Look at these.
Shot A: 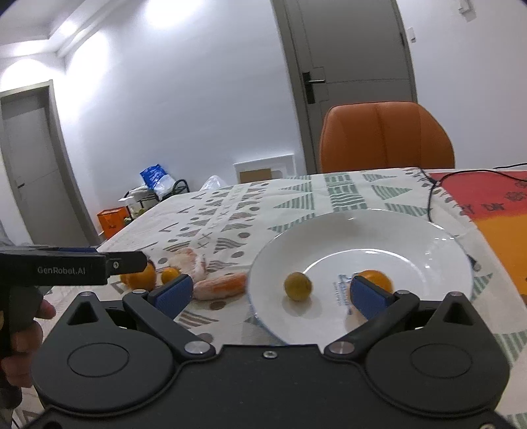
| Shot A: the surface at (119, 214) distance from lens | 7 ft |
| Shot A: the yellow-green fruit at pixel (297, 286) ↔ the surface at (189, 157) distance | 6 ft |
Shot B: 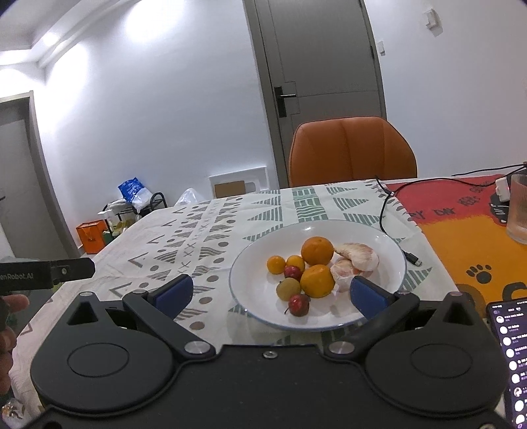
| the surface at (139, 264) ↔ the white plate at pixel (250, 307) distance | 1 ft |
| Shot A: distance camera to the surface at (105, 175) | 7 ft |
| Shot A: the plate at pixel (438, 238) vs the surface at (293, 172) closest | the plate at pixel (438, 238) |
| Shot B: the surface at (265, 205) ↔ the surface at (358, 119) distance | 2 ft |
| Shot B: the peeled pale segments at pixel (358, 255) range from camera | 1 ft |
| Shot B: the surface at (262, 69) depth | 5 ft |
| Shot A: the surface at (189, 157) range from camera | 6 ft |
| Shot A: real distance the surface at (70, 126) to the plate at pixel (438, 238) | 10 ft |
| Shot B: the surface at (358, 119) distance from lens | 3 ft |
